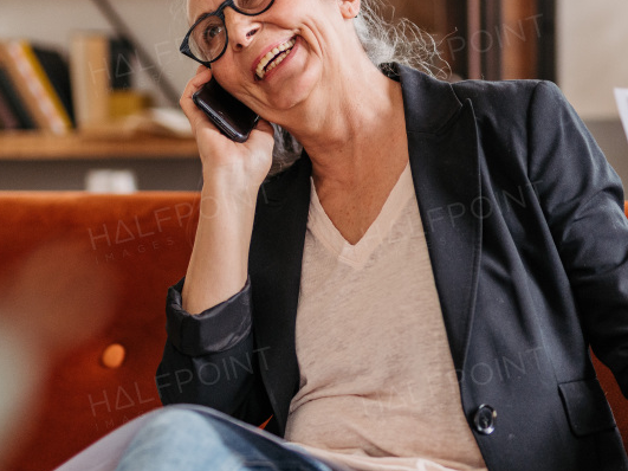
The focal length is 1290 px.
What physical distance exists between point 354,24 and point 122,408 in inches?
26.0

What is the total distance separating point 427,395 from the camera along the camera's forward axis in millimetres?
1426

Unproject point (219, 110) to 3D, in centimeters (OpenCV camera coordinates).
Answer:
(-12, -16, 162)

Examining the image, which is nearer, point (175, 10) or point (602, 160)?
point (602, 160)

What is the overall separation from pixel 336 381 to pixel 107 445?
32 cm

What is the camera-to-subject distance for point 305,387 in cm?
153

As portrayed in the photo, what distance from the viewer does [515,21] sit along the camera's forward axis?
2.68m

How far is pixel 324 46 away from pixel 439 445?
1.59 feet

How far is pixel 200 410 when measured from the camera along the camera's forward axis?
128 centimetres

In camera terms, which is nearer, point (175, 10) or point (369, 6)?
point (369, 6)

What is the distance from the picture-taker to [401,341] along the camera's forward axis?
145 cm

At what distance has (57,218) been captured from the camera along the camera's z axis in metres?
1.95

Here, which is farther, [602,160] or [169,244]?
[169,244]

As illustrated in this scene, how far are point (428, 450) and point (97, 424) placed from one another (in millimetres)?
653

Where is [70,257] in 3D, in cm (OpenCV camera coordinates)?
(-36, 3, 193)

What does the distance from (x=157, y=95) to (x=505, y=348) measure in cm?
191

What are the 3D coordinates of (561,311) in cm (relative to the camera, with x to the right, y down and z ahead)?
(27, 8, 142)

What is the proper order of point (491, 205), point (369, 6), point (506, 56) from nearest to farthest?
point (491, 205) → point (369, 6) → point (506, 56)

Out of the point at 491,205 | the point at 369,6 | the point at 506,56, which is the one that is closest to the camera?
the point at 491,205

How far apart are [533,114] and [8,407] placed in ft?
3.01

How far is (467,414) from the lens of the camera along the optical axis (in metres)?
1.37

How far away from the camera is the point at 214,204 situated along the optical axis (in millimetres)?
1539

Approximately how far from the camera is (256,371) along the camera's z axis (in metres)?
1.58
